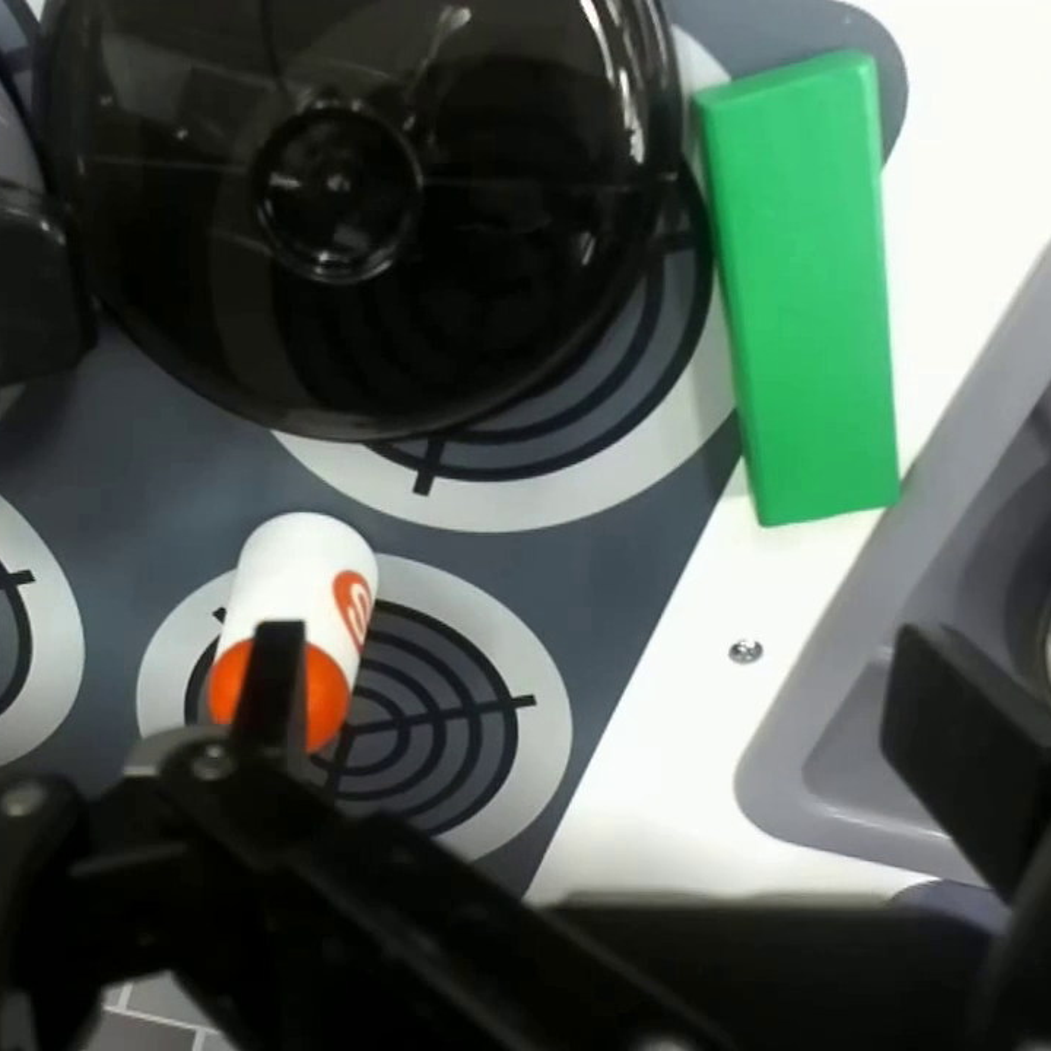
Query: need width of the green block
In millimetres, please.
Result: 30 mm
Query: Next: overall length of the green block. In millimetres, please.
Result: 91 mm
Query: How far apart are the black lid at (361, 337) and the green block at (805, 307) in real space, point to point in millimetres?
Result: 87 mm
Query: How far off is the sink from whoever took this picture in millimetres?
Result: 231 mm
